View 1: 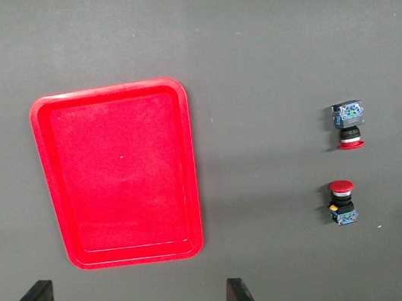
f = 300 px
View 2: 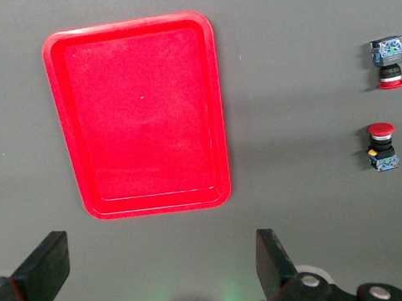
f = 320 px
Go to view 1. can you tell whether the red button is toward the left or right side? Right.
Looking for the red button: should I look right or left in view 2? Right.
